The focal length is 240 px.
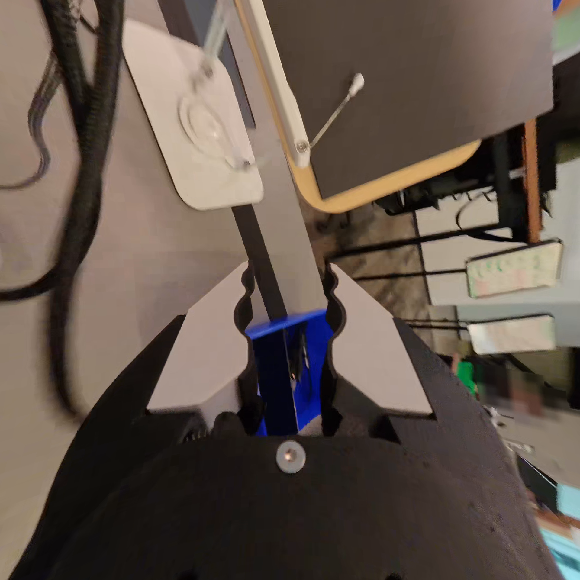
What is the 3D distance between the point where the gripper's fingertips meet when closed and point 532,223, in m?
1.451

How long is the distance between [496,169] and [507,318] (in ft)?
2.336

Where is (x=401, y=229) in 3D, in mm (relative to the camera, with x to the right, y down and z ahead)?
(1619, -874, 3529)

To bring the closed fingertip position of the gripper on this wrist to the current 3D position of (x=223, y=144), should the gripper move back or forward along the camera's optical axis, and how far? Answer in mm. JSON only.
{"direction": "forward", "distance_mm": 225}

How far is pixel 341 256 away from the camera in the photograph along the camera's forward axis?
2.094 m

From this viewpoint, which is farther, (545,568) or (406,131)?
(406,131)

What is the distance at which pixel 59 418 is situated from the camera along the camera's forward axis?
0.228 meters

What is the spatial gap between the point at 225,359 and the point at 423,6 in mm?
379

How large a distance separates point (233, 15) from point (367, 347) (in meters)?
0.616

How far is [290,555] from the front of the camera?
0.038 m

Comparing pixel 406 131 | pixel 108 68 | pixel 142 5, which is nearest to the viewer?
pixel 108 68

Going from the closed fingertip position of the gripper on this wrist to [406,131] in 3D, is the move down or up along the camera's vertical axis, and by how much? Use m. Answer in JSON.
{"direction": "up", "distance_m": 0.162}

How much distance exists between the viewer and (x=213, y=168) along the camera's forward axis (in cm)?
36.7

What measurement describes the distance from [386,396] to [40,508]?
0.331 meters

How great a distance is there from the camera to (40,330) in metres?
0.222

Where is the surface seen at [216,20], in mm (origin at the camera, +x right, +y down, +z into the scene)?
(-83, -305, 275)

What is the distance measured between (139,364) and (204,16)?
0.549m

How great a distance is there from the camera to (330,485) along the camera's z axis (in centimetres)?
4.6

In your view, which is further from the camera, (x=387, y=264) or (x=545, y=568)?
(x=387, y=264)

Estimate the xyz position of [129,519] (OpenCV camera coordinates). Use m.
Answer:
(-0.027, 0.039, 0.041)

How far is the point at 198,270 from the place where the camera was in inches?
13.48

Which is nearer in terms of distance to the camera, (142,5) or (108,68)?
(108,68)

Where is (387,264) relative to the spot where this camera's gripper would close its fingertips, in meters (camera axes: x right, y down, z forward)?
(1.218, -0.304, 2.891)

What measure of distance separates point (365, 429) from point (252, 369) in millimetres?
35

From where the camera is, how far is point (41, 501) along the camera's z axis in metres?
0.215

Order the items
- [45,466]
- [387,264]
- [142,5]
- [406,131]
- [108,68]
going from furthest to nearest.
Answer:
[387,264] → [142,5] → [406,131] → [45,466] → [108,68]

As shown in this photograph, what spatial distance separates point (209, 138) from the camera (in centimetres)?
35.8
